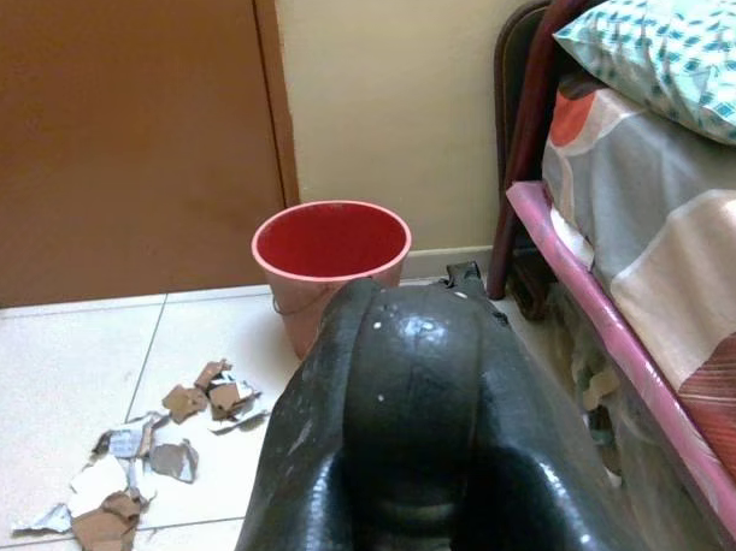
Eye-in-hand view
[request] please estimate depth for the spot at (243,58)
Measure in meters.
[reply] 0.912
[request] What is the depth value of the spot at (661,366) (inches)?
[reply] 23.5
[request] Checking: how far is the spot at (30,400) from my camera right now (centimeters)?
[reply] 101.3
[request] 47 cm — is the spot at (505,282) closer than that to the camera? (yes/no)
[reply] No
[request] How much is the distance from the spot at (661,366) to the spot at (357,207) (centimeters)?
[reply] 61.9
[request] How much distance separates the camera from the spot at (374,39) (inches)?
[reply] 35.6
